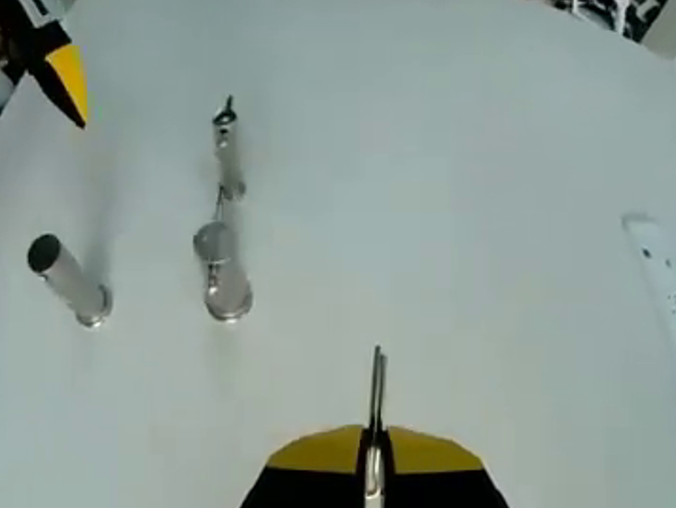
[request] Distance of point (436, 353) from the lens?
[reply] Approx. 22.2 cm
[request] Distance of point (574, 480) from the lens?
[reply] Approx. 19.1 cm
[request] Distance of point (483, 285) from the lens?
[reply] Approx. 24.8 cm
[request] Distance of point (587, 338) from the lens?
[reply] Approx. 24.1 cm
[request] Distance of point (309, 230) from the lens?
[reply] Approx. 24.8 cm
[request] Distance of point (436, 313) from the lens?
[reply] Approx. 23.4 cm
